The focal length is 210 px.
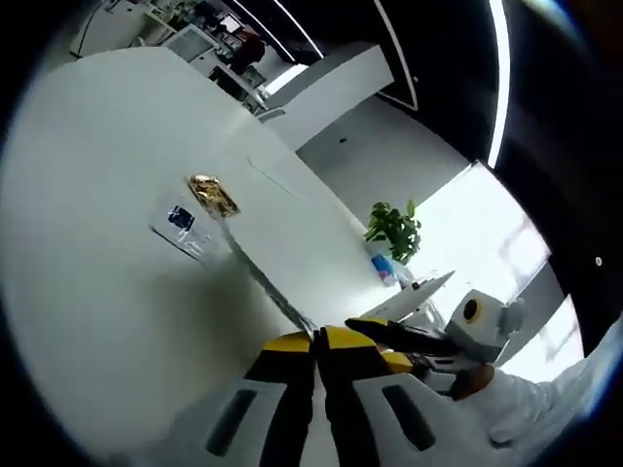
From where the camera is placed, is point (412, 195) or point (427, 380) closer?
point (427, 380)

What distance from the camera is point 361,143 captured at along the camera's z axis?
127.23 inches

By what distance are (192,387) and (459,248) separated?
109.13 inches

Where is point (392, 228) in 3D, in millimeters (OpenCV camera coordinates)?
(412, -27, 1041)

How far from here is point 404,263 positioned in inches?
43.33

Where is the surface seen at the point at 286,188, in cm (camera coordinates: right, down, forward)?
(-7.4, -11.6, 52.0)

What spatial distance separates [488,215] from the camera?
6.530ft

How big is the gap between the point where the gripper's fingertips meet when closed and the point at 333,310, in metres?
0.199

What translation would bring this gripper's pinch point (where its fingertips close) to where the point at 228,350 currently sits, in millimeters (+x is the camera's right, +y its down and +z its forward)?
(-62, 37, 0)

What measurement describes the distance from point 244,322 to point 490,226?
2935 millimetres

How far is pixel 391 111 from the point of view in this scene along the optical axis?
3.142 meters

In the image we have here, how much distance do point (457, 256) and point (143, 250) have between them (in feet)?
9.043

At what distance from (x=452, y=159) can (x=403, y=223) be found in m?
2.296

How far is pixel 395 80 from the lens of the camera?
2.620m

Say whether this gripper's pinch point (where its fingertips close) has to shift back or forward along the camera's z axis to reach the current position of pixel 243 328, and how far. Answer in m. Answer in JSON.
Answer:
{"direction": "forward", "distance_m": 0.028}

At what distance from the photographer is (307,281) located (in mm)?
301

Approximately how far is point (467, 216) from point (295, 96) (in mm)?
2803

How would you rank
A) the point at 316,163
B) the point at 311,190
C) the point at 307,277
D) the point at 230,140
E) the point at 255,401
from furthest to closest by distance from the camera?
1. the point at 316,163
2. the point at 311,190
3. the point at 230,140
4. the point at 307,277
5. the point at 255,401

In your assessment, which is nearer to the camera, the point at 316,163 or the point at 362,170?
the point at 362,170

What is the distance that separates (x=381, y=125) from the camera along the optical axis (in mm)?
3157

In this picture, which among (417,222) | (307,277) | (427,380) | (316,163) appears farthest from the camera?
(316,163)

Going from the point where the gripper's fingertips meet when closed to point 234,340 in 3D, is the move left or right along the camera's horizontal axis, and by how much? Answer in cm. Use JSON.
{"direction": "left", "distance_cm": 6.1}

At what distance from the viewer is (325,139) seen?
3643mm

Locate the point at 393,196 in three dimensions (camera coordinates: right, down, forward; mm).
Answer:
(1099, -519, 2707)

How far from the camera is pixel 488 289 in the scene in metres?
1.761

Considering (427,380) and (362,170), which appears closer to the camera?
(427,380)

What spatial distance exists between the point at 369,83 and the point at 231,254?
337.5 centimetres
